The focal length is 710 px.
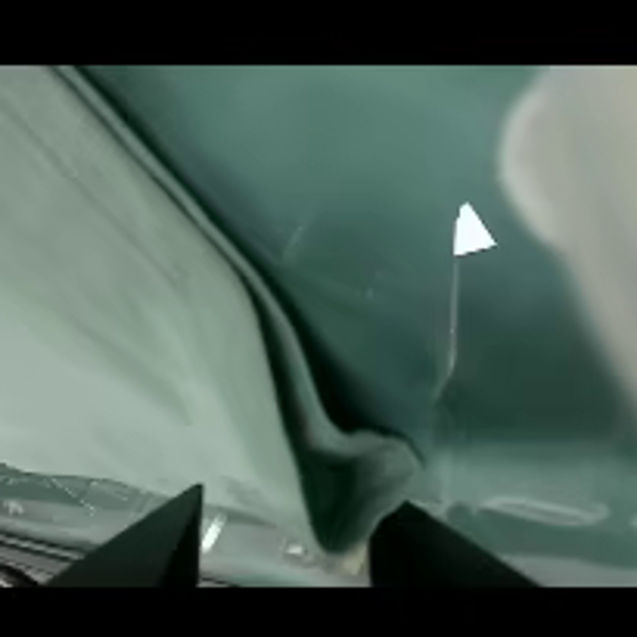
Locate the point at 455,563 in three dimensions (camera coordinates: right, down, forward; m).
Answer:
(0.027, 0.049, 0.140)

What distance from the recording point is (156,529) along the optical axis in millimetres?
153

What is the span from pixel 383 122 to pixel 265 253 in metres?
0.044

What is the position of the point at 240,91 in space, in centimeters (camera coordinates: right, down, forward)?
(-1.3, -3.8, 12.1)

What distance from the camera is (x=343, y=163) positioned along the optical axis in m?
0.124

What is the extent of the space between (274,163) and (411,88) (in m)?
0.031

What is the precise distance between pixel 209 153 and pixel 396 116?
0.125 ft

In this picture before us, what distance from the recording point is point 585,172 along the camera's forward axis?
10.9 cm

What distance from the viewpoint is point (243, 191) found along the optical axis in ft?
0.454

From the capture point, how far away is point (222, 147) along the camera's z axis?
13.2 cm

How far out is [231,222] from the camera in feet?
0.481

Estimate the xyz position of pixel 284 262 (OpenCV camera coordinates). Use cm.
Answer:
(-0.7, -1.2, 15.0)

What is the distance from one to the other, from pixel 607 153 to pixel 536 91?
0.045 feet

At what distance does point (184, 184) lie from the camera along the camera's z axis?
0.470ft

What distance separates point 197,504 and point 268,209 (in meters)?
0.078

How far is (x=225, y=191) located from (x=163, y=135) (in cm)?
1.5

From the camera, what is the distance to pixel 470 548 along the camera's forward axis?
0.487 feet

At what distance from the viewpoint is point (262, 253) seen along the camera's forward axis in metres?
0.150
